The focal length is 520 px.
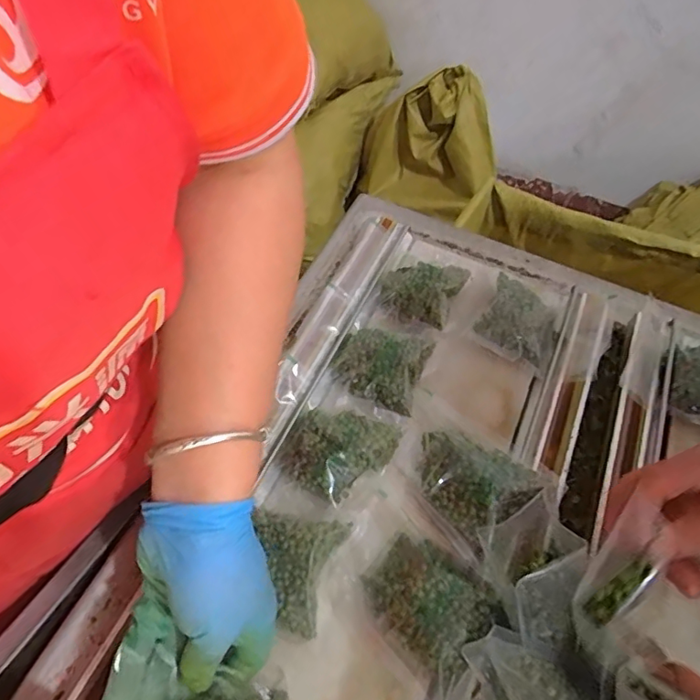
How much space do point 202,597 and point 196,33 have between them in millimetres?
263

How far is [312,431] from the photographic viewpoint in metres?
0.420

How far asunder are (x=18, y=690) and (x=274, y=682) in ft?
0.579

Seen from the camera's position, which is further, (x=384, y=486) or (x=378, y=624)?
(x=384, y=486)

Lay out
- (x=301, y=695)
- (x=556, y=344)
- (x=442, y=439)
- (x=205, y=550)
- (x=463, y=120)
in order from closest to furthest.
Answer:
(x=205, y=550)
(x=301, y=695)
(x=442, y=439)
(x=556, y=344)
(x=463, y=120)

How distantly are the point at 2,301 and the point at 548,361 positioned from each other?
445 millimetres

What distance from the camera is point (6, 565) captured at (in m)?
0.338

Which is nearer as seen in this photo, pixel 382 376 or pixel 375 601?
pixel 375 601

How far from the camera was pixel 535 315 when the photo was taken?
1.641ft

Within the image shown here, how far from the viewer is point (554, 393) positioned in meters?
0.476

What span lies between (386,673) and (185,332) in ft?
0.876

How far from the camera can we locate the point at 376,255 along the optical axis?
0.542m

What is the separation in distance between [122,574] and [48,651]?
0.217 feet

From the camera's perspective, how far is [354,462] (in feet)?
1.343

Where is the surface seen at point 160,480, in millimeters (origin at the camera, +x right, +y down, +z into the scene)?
(-104, 72, 283)

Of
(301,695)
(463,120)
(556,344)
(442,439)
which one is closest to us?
(301,695)

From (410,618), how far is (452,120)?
1036 mm

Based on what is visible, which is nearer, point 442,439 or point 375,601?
point 375,601

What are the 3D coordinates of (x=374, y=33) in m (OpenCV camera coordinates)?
(0.067, -0.854, 1.389)

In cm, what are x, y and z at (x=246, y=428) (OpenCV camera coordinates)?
(-5.7, 4.4, 28.7)

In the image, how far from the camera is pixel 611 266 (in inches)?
33.21

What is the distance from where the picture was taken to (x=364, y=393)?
17.76 inches

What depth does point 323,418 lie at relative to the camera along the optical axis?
16.81 inches
